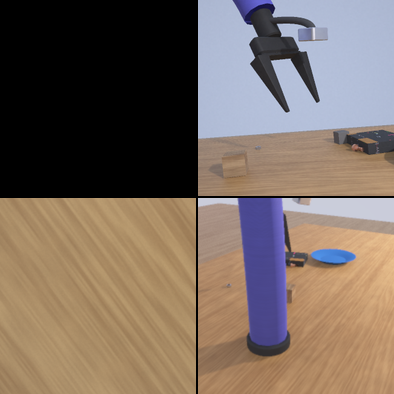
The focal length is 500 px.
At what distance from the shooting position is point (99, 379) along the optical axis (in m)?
0.245

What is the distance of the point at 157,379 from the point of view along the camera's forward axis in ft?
0.790

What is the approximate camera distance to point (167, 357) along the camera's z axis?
0.238m

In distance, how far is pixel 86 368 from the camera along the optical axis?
24.5 centimetres
